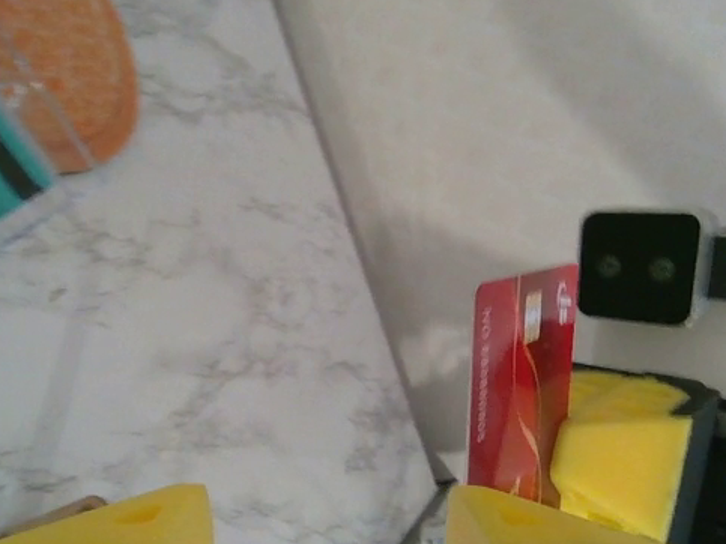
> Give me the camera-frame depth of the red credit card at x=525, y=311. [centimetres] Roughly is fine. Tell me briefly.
About 13 centimetres from the camera.
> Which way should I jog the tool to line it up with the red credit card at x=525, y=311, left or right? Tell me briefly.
Right, I think.
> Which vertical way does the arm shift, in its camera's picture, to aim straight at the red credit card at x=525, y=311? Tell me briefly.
Up from the camera's view.
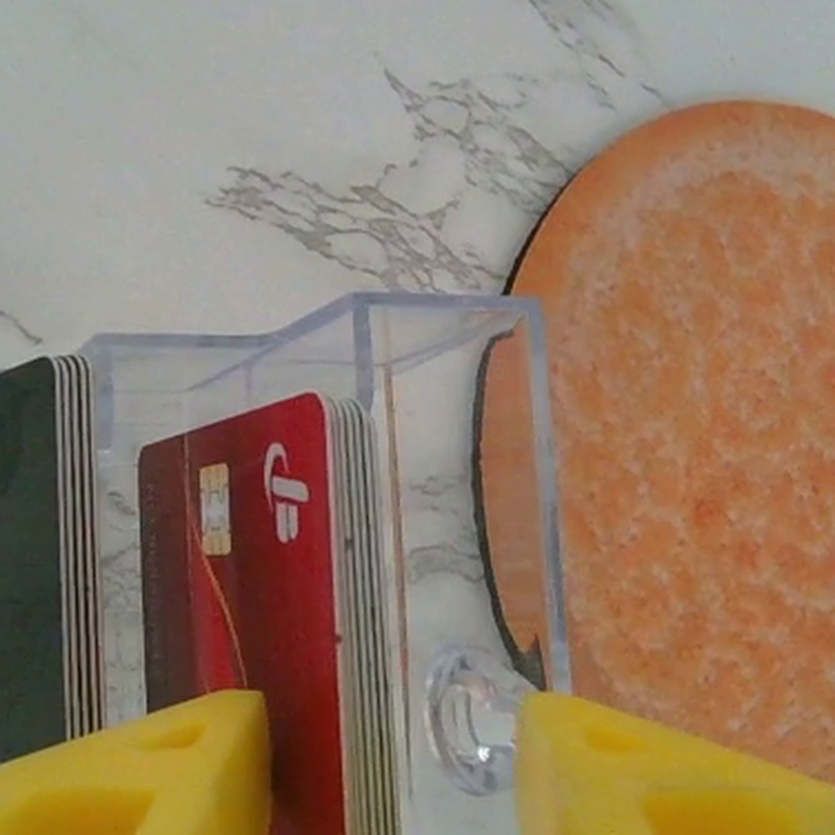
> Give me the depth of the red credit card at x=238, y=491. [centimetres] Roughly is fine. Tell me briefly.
About 11 centimetres from the camera.
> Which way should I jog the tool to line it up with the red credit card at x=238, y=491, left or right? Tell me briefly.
Left, I think.
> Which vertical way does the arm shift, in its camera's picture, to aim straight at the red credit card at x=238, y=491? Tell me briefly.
Up from the camera's view.
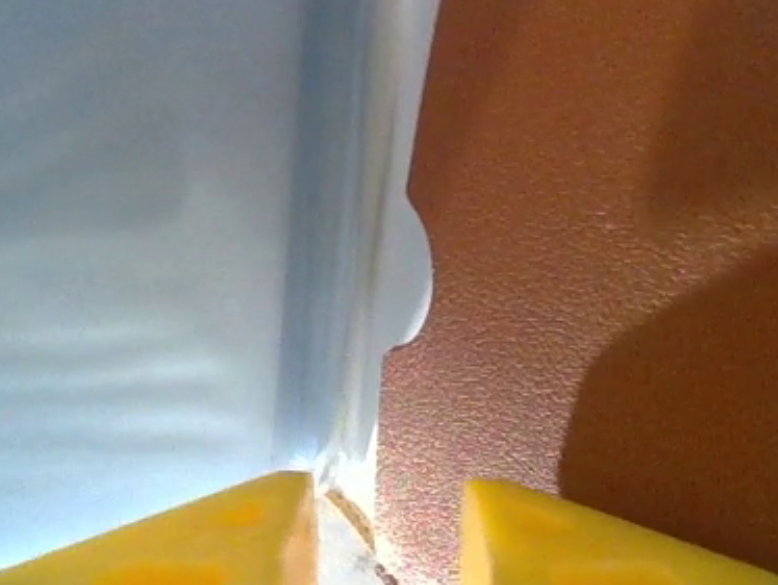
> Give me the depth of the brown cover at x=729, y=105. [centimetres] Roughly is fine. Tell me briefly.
About 7 centimetres from the camera.
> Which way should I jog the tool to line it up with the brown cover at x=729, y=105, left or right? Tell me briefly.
Right, I think.
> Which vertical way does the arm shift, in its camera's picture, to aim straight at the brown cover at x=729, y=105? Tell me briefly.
Up from the camera's view.
